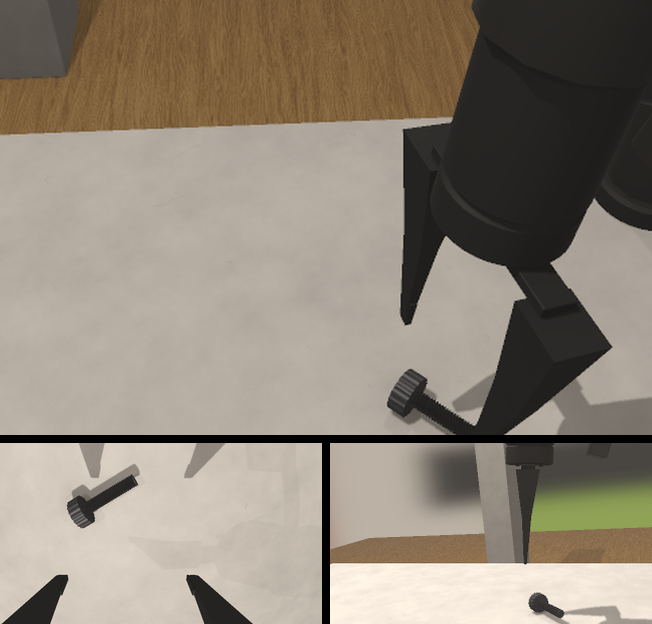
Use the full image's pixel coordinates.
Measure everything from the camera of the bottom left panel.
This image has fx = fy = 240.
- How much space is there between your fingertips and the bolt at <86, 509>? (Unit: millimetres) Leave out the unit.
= 89
